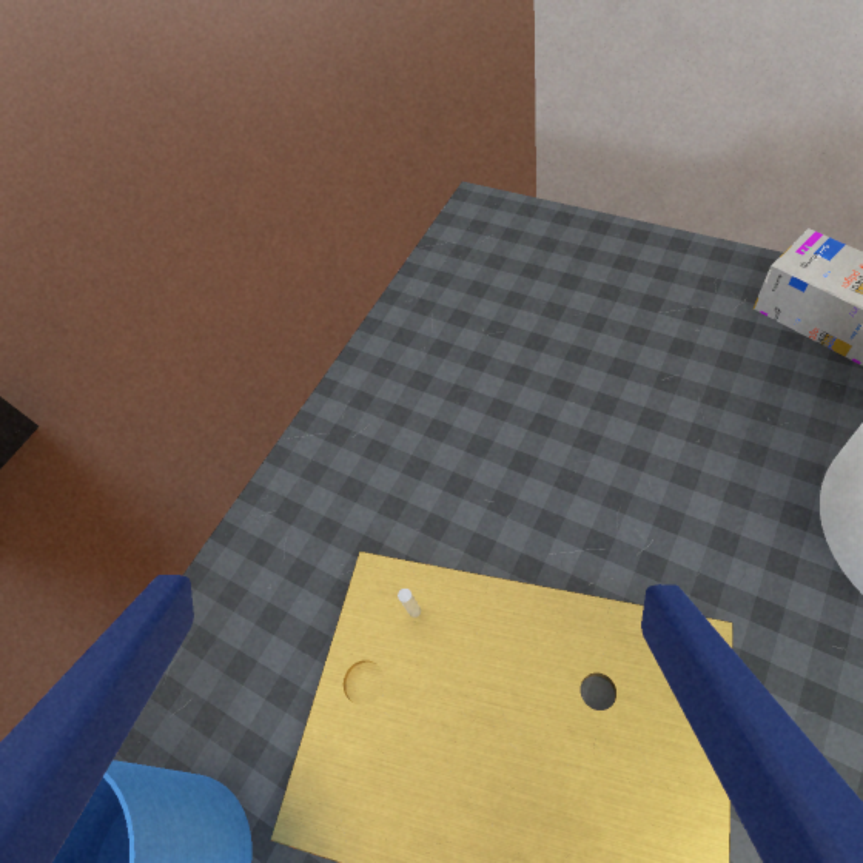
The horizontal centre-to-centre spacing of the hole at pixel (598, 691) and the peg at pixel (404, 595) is 95 mm.
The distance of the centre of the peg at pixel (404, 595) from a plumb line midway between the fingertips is 65 mm.
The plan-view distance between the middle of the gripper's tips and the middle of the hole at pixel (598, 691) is 51 mm.
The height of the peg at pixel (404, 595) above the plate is 28 mm.
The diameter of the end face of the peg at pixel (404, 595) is 6 mm.
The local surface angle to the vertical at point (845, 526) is 1 deg.
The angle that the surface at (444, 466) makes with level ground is 0 deg.
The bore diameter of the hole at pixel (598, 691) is 16 mm.
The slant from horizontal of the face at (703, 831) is 0 deg.
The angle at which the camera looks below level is 58 deg.
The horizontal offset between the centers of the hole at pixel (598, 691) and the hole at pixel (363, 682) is 111 mm.
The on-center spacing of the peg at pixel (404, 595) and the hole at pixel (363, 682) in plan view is 42 mm.
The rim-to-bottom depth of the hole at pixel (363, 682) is 5 mm.
